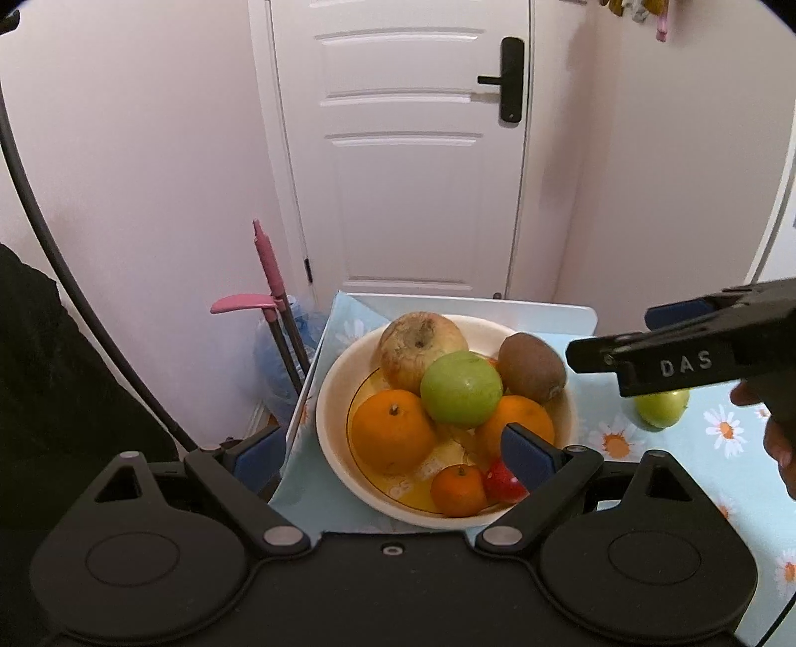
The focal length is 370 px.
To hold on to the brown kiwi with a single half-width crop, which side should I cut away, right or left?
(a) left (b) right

a

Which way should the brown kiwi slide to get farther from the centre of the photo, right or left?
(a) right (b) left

a

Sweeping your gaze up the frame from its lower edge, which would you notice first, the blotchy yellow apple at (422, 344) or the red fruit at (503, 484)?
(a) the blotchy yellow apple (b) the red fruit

b

